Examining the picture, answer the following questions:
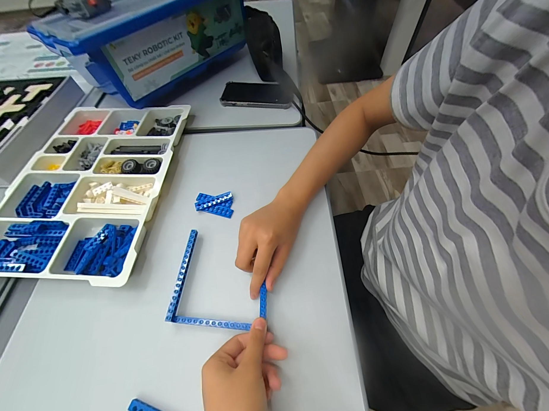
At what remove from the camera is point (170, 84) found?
1.648ft

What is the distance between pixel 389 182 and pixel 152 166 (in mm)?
1081

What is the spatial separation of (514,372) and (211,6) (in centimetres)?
72.5

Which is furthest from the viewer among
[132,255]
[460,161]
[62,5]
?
[62,5]

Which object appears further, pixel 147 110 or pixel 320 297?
pixel 147 110

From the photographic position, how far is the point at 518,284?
0.199 metres

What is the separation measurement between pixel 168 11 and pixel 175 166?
0.281 meters

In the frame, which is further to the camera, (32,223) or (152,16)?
(152,16)

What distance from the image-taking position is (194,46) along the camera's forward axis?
510mm

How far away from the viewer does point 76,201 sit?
38.7cm

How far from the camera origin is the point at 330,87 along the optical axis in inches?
58.13

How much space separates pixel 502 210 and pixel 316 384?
262mm

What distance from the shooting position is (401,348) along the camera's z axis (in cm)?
40.2

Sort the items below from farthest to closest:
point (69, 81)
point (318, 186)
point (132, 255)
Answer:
point (69, 81) → point (318, 186) → point (132, 255)

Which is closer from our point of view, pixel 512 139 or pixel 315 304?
pixel 512 139

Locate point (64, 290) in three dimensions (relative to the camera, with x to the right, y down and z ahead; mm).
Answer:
(-288, 117, 318)

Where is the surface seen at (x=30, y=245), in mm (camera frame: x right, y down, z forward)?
(-372, 62, 353)

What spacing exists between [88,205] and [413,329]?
0.555 m

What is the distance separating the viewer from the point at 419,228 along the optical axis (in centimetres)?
30.6

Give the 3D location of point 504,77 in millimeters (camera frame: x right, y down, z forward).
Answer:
(198, -110, 198)

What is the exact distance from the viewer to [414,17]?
5.243 feet

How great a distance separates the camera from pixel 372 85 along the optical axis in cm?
147.9

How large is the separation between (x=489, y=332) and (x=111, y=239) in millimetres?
481
